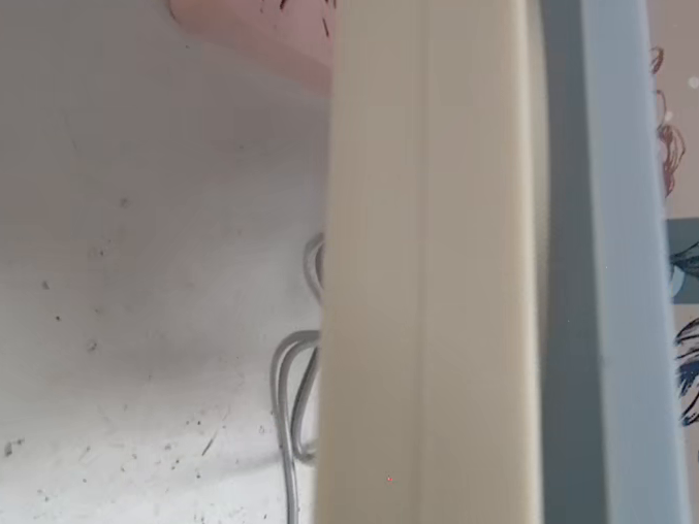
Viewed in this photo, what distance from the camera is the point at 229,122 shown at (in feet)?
0.99

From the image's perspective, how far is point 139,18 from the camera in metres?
0.27

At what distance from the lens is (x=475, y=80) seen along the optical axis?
6.2cm

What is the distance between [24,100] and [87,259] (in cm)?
5.0

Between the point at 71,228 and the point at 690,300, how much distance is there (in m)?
0.65

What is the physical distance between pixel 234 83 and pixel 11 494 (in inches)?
6.82

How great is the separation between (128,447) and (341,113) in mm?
219

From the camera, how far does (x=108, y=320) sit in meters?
0.25

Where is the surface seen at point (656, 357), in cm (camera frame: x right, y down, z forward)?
(2.9, 0.9, 6.3)

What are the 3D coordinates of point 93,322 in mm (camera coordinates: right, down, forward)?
(-86, 20, 243)

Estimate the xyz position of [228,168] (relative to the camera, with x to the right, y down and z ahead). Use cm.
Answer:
(-5.0, -3.6, 30.1)

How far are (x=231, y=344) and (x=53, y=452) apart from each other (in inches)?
3.40

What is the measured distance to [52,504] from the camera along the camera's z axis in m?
0.23

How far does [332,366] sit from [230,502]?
0.26 metres

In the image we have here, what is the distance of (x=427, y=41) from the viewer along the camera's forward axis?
6.3 cm

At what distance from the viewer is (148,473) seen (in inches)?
10.17

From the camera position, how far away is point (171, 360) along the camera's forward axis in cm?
27.0

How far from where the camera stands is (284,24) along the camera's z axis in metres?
0.29
